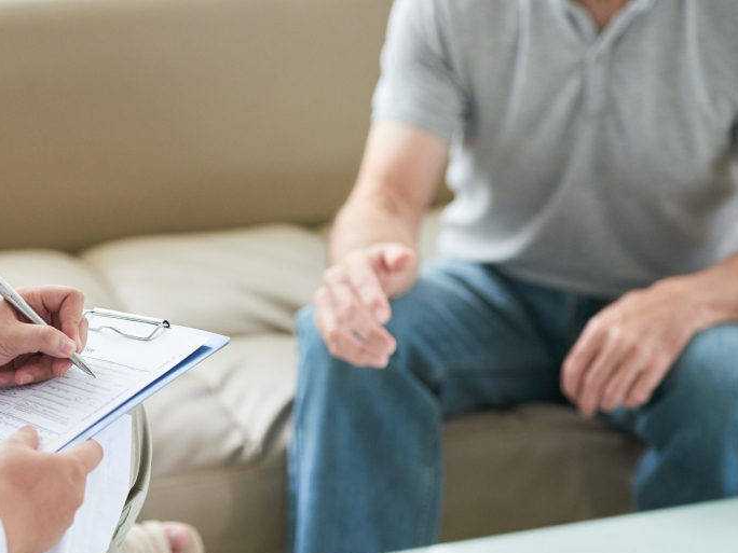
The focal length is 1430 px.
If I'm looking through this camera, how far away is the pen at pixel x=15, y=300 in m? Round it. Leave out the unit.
1.01
